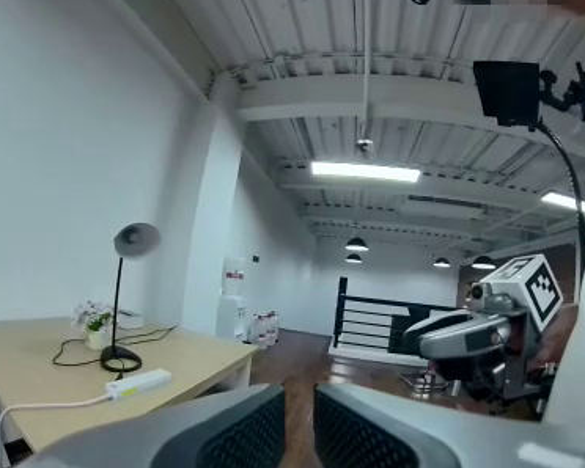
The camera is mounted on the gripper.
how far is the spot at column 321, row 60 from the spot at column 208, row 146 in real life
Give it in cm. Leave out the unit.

125.2

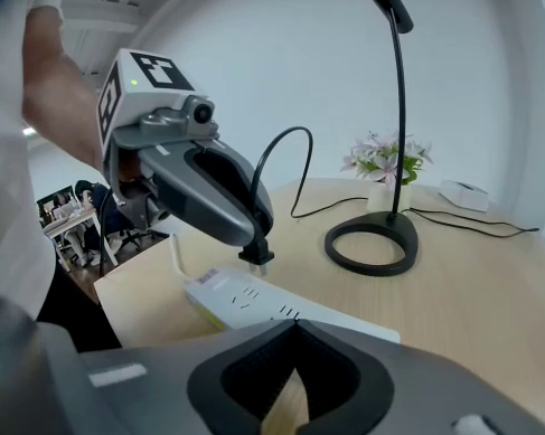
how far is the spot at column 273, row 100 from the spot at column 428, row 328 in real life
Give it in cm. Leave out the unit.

108.5

